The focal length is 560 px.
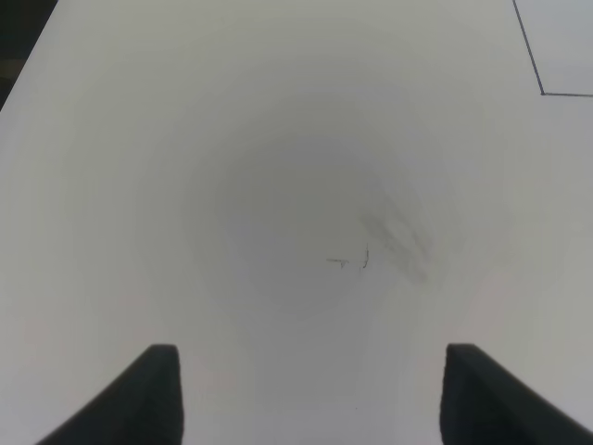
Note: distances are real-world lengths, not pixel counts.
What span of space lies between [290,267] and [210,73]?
0.212m

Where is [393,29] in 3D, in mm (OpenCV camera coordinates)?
(92, -179, 535)

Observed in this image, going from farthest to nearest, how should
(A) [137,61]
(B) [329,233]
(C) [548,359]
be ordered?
(A) [137,61] > (B) [329,233] > (C) [548,359]

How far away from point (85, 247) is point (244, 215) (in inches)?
4.55

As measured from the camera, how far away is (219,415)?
13.41 inches

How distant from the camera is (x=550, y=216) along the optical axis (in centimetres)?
41.4

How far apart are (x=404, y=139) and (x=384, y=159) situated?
28 millimetres

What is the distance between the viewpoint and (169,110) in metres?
0.482

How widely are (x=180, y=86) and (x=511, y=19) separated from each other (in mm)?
316

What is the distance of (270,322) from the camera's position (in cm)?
37.3

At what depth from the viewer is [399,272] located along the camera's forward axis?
39.1cm

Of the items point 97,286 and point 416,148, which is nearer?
point 97,286

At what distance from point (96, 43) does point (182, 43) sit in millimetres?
81

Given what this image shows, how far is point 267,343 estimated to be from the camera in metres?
0.365

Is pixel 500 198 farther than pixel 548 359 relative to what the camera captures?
Yes

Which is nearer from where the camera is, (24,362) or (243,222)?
(24,362)

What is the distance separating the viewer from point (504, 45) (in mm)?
517

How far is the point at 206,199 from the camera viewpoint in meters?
0.429

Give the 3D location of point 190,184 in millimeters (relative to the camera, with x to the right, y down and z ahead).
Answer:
(-82, -27, 438)

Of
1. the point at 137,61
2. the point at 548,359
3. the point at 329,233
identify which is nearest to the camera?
the point at 548,359

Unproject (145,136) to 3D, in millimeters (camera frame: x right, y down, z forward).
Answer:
(-124, -68, 466)

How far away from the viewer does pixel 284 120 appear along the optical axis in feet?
1.552
